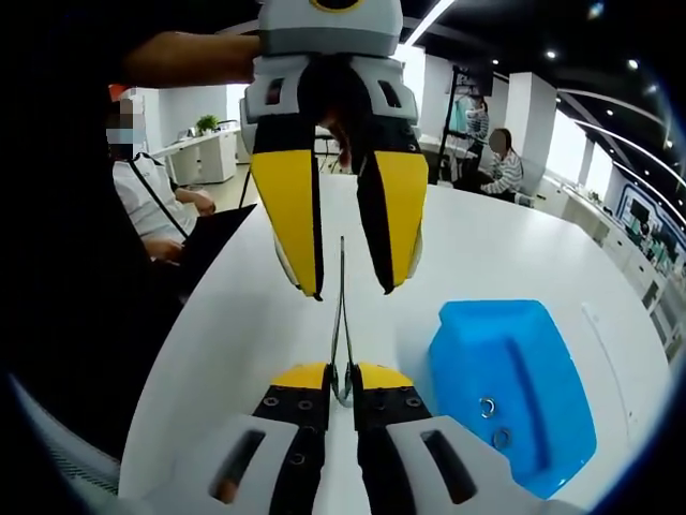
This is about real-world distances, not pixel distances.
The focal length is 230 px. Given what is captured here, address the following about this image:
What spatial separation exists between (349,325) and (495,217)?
0.458m

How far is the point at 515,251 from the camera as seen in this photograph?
0.326 meters

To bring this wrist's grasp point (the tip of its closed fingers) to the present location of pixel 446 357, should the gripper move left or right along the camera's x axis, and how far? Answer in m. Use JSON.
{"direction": "right", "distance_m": 0.069}

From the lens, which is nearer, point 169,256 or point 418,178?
point 418,178

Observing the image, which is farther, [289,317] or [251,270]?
[251,270]

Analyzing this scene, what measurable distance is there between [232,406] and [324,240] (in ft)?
0.759

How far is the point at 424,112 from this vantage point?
10.577 feet

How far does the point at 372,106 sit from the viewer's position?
80mm

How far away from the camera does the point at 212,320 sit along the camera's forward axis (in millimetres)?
187

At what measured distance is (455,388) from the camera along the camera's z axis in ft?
0.391

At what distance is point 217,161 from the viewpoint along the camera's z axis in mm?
2549

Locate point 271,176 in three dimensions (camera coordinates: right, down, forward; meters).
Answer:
(-0.024, -0.028, 0.069)

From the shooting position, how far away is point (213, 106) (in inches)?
115.97

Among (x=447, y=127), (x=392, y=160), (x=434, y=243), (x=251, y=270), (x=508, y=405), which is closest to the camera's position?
(x=392, y=160)

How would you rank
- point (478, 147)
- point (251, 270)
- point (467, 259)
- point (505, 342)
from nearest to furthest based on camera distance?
point (505, 342)
point (251, 270)
point (467, 259)
point (478, 147)

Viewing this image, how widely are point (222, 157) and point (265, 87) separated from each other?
3.259 meters

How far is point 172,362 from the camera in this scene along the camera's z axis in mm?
143

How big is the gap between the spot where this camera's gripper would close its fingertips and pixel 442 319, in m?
0.073

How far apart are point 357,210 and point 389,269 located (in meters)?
0.324

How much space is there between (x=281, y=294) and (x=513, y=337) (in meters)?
0.246

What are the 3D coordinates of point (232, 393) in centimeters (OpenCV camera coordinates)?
(-8.5, 9.9, 13.5)

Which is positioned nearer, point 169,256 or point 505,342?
point 505,342

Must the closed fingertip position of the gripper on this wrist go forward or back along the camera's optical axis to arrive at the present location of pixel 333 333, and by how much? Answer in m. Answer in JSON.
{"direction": "forward", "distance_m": 0.056}

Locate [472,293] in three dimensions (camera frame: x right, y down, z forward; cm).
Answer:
(15.3, 3.7, 23.8)

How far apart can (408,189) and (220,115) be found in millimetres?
4721

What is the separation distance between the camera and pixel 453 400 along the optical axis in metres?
0.116

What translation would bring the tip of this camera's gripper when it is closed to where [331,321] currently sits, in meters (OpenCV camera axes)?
(-0.015, -0.008, 0.076)
